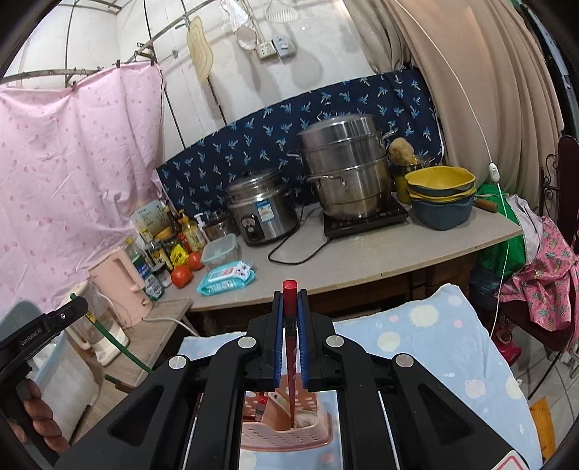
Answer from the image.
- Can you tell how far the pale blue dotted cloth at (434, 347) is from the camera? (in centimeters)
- The pale blue dotted cloth at (434, 347) sits about 30.2 centimeters away.
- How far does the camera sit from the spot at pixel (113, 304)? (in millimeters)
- Estimated at 529 millimeters.
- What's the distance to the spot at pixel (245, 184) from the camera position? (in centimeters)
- 77.5 centimeters, roughly.
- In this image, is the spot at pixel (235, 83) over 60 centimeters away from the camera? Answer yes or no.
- yes
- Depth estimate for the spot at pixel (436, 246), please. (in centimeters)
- Roughly 50.6 centimeters from the viewpoint.
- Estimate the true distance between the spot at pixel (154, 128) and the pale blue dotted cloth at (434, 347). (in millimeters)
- About 1447 millimeters.
